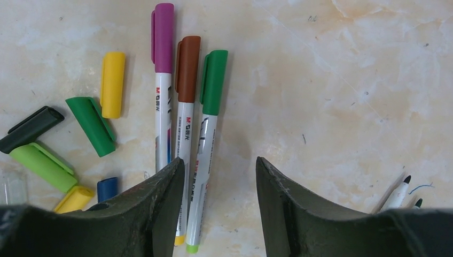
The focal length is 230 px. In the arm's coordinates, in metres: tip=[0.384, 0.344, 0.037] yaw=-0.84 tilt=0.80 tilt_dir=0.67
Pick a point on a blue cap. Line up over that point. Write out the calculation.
Blue cap: at (107, 184)
Where the gripper would land: (219, 157)
Gap right in the image ≈ -0.074 m
Gap up in the image ≈ -0.017 m
Image right, in the arm's axes = (cos(yaw), sin(yaw)) = (cos(-0.84), sin(-0.84)) = (0.667, -0.745)
Image up, in the arm's axes = (-sin(yaw), cos(yaw)) = (0.745, 0.667)
Move = gap right × image right + gap up × image up = -0.074 × (0.667, -0.745) + (-0.017) × (0.745, 0.667) = (-0.062, 0.044) m
New position = tip + move = (0.384, 0.344) + (-0.062, 0.044) = (0.322, 0.388) m
Length of the move = √((-0.062)² + 0.044²) = 0.076 m
Lined up already (within 0.02 m)? 0.076 ≥ 0.02, so no
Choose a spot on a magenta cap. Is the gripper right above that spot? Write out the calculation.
Magenta cap: at (162, 15)
Where the gripper would land: (219, 157)
Gap right in the image ≈ -0.036 m
Gap up in the image ≈ 0.090 m
Image right, in the arm's axes = (cos(yaw), sin(yaw)) = (cos(-0.84), sin(-0.84)) = (0.667, -0.745)
Image up, in the arm's axes = (-sin(yaw), cos(yaw)) = (0.745, 0.667)
Move = gap right × image right + gap up × image up = -0.036 × (0.667, -0.745) + 0.090 × (0.745, 0.667) = (0.043, 0.087) m
New position = tip + move = (0.384, 0.344) + (0.043, 0.087) = (0.427, 0.431) m
Length of the move = √(0.043² + 0.087²) = 0.097 m
Lined up (within 0.02 m)? 0.097 ≥ 0.02, so no
